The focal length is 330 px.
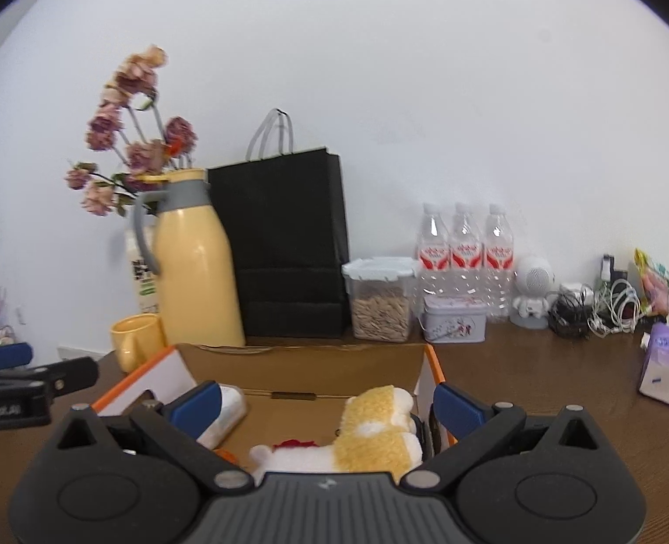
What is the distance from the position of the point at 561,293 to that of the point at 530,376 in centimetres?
26.2

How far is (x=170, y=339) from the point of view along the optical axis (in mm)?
481

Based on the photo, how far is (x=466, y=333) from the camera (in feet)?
1.65

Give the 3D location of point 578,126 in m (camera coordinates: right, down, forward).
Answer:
(0.513, -0.324, 0.494)

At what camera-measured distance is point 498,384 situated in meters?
0.37

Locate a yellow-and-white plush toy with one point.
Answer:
(372,433)

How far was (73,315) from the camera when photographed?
2.974 ft

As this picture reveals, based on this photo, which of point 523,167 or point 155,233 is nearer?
point 155,233

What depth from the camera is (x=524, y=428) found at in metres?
0.07

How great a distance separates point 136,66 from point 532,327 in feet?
2.67

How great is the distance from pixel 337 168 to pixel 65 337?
1.22 meters

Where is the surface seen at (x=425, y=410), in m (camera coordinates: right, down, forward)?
(0.095, 0.141, 0.305)

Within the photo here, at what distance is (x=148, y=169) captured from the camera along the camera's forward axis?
1.624 feet

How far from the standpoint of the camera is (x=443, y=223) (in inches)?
23.05

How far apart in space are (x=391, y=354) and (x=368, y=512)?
32.4cm

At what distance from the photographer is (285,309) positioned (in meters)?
0.58

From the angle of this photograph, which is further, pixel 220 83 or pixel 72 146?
pixel 72 146

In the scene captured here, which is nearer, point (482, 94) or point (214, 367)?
point (214, 367)
